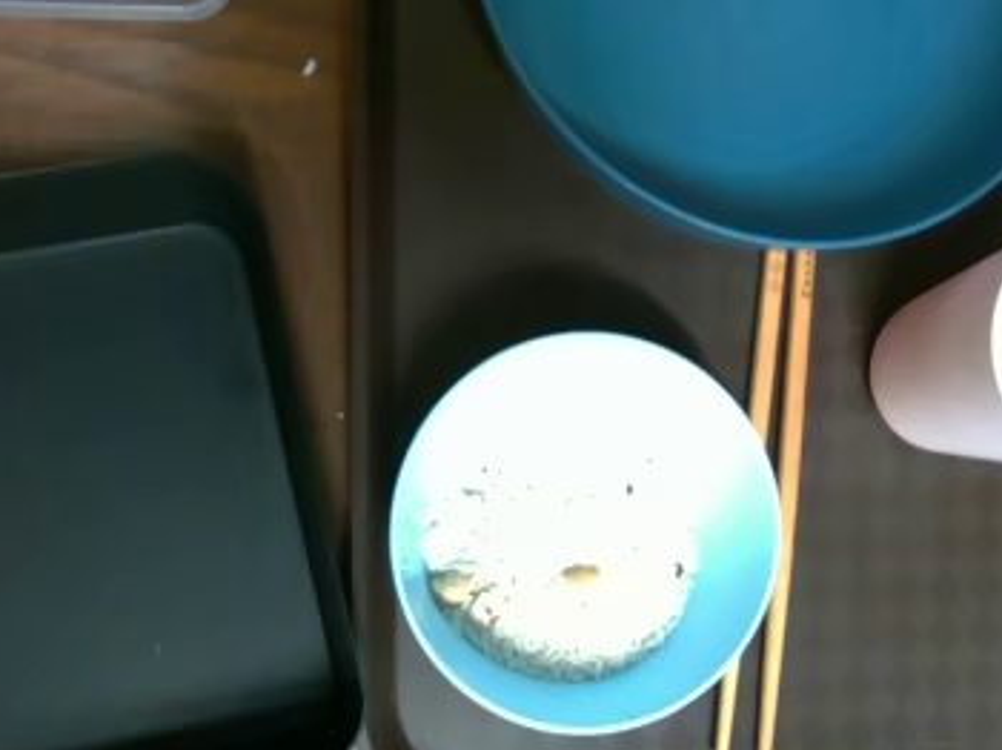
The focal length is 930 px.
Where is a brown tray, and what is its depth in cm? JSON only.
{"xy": [966, 665], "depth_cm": 35.5}
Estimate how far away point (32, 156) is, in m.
0.29
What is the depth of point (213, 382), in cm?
30.4
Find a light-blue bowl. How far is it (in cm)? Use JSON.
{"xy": [582, 402], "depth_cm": 30.0}
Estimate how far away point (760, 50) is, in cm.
33.0
